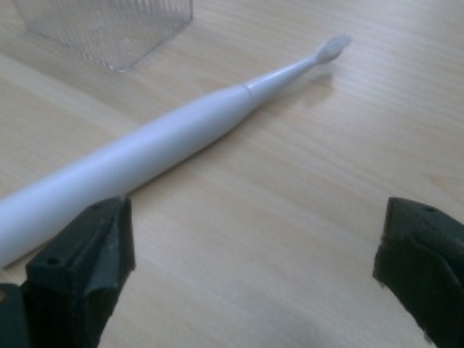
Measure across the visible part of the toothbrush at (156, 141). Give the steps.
True size ≈ 2.4 cm
Endpoints: (147, 123), (169, 166)
Apparent size = √((169 - 147)² + (166 - 123)²) = 48 px
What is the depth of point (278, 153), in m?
0.191
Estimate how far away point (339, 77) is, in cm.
22.6
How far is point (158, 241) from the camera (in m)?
0.162
